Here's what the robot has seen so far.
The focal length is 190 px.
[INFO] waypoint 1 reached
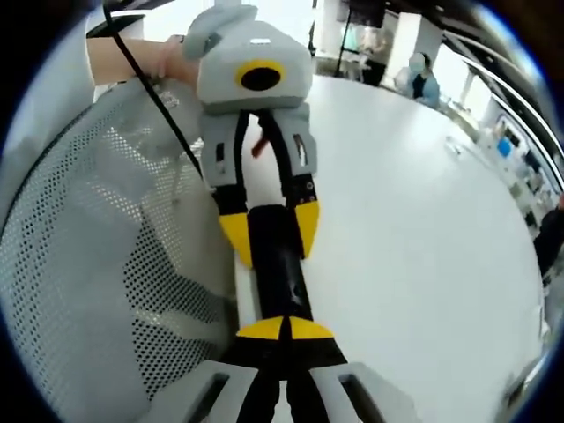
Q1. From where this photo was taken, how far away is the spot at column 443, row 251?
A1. 17.6 cm

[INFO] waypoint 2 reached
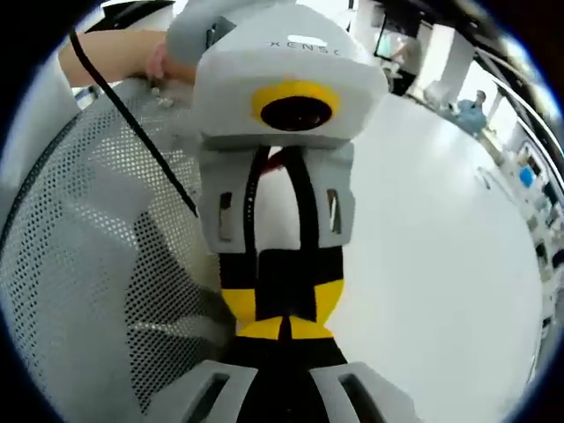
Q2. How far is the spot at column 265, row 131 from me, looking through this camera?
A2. 6.8 cm

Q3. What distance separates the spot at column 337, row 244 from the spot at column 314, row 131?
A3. 6.5 cm

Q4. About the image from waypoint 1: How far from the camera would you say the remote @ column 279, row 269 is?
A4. 14.1 cm

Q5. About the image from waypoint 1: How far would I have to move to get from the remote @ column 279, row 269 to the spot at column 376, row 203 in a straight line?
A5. 14.8 cm

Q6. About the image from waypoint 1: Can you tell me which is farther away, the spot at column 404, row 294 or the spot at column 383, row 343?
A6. the spot at column 404, row 294

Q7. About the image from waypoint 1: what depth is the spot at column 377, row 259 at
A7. 16.9 cm

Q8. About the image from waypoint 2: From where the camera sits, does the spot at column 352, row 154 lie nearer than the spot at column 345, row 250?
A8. yes

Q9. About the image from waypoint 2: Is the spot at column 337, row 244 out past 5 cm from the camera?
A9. yes

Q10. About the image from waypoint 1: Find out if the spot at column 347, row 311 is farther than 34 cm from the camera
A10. no

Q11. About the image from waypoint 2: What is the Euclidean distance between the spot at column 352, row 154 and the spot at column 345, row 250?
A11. 9.8 cm

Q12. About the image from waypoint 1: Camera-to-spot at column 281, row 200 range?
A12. 19.8 cm

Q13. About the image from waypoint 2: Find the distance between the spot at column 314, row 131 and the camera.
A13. 6.9 cm

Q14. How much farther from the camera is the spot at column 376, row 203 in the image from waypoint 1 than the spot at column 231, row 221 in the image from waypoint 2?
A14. 11.2 cm

